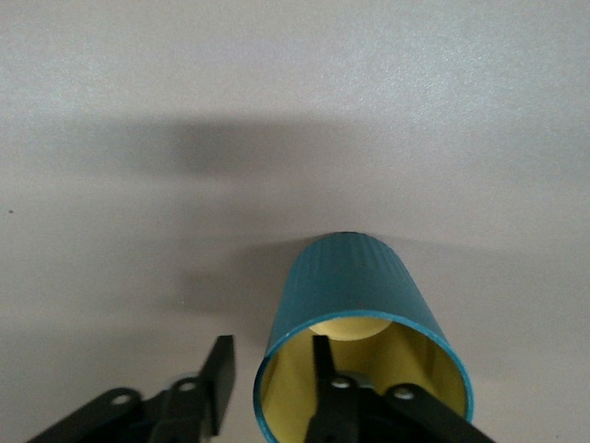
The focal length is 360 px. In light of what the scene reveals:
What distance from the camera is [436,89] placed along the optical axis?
18.3cm

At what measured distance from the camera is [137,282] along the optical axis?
0.231m

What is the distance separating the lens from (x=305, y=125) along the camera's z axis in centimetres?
19.4

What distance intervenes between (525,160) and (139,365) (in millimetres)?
276

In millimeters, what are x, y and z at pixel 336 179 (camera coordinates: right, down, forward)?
(22, -24, 200)

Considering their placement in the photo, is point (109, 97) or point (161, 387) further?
point (161, 387)

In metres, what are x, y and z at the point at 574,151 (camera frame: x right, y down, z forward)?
(0.146, -0.037, 0.186)

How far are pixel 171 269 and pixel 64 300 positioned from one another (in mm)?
82

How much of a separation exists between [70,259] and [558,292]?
11.91 inches

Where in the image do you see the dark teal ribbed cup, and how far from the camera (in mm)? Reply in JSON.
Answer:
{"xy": [355, 277], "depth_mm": 153}

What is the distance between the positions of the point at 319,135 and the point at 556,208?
137 mm

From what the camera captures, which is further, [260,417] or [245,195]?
[245,195]

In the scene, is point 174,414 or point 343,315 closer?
point 174,414

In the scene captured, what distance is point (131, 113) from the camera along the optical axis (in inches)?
7.86

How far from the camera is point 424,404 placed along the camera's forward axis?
10.2 centimetres

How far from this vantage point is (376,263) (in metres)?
0.172

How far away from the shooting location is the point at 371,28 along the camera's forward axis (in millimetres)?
177

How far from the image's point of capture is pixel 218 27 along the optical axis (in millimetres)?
183
